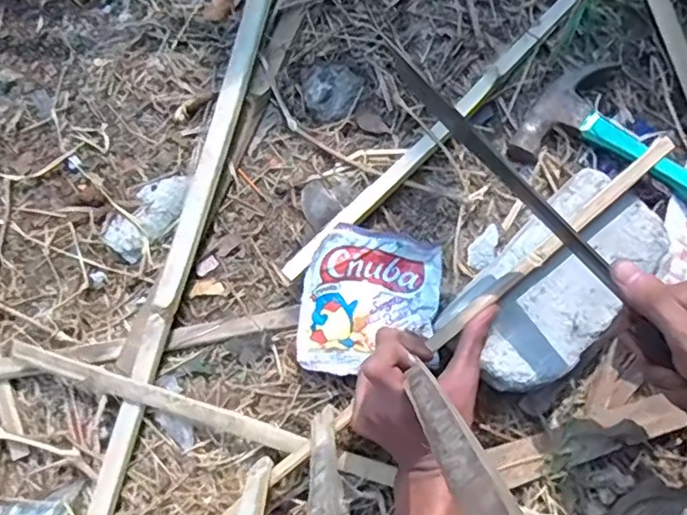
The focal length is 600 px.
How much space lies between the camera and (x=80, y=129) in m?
0.581

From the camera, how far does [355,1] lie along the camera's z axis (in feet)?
1.982

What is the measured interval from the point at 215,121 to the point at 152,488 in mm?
327

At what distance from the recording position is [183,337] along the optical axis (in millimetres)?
535

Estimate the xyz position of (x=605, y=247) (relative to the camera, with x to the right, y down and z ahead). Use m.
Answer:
(0.212, -0.008, 0.487)

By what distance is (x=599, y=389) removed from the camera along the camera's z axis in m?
0.528

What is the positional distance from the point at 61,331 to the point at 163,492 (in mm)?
168

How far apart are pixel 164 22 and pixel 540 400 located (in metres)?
0.508

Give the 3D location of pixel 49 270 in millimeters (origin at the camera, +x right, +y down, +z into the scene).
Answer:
(-269, 12, 550)

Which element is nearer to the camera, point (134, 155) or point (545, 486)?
point (545, 486)

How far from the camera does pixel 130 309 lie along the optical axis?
547mm

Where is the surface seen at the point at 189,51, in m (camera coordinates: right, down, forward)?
(-0.152, -0.203, 0.593)

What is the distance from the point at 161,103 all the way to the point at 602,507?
0.540 metres

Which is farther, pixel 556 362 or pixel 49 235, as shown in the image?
pixel 49 235

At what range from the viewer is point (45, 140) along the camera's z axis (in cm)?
57.8

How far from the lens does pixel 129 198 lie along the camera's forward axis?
56.6cm

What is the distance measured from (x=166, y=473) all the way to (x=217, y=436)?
0.173 ft

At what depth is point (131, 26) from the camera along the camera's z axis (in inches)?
23.61

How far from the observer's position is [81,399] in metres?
0.530

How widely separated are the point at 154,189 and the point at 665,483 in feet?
1.732

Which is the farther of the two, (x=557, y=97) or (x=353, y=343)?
(x=557, y=97)
